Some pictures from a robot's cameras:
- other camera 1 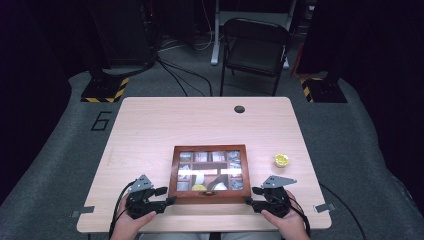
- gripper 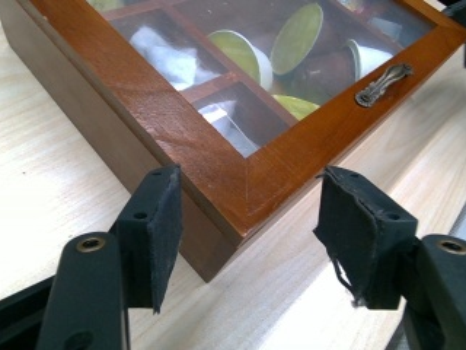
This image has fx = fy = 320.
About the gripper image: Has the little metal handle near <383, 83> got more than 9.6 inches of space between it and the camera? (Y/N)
N
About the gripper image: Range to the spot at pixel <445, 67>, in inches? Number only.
13.5
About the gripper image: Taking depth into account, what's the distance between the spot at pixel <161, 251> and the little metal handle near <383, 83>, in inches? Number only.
6.0
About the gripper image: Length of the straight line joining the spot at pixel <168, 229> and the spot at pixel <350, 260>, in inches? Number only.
1.9
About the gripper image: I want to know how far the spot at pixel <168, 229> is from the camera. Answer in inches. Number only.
3.3
